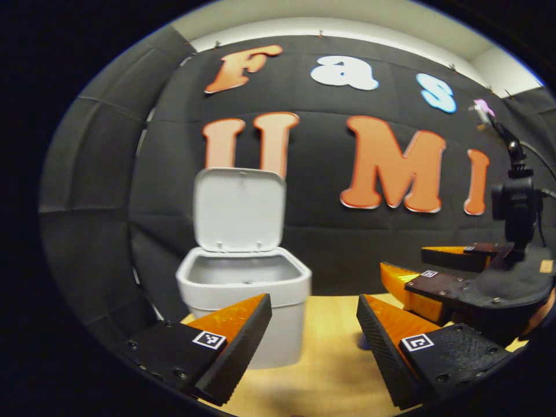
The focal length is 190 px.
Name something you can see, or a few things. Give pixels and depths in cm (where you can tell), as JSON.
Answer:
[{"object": "wooden table", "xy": [326, 359]}, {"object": "black cloth wall", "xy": [326, 243], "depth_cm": 57.4}]

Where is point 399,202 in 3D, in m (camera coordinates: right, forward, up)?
(0.393, 0.507, 0.022)

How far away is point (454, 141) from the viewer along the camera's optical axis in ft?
1.385

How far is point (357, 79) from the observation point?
19.33 inches

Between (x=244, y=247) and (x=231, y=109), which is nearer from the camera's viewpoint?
(x=244, y=247)

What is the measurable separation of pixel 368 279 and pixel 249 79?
104.4cm

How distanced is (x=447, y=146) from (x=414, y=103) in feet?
0.756

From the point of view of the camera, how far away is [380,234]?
54.2 cm

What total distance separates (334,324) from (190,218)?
669 millimetres

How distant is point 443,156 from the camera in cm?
45.1

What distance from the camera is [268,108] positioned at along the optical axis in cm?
57.8

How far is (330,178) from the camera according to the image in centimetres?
54.1

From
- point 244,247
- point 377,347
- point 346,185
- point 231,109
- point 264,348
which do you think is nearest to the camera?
point 377,347

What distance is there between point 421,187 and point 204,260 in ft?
2.308

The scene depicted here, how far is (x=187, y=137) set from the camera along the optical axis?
650mm

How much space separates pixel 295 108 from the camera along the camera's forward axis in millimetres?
552

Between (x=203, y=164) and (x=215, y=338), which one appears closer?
(x=215, y=338)

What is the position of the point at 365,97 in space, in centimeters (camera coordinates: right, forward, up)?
(28.3, 48.8, 45.3)
